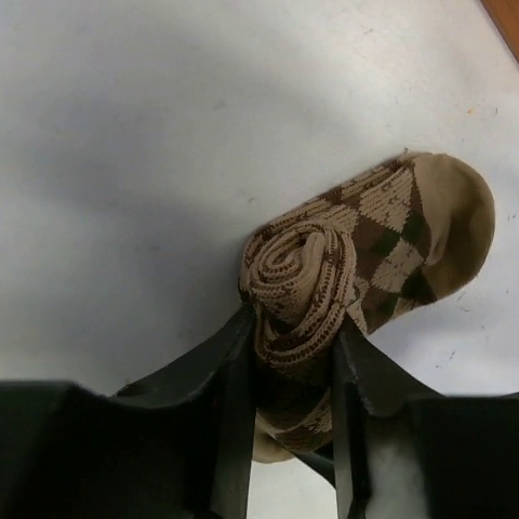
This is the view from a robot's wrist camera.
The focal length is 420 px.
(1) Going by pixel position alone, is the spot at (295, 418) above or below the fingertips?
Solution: The spot at (295, 418) appears below the fingertips in the image.
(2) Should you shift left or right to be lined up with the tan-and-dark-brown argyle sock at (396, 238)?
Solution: right
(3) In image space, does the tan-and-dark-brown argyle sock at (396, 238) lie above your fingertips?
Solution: Yes.
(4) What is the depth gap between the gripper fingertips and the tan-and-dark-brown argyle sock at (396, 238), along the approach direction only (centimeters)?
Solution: About 3.9 centimeters along the axis.
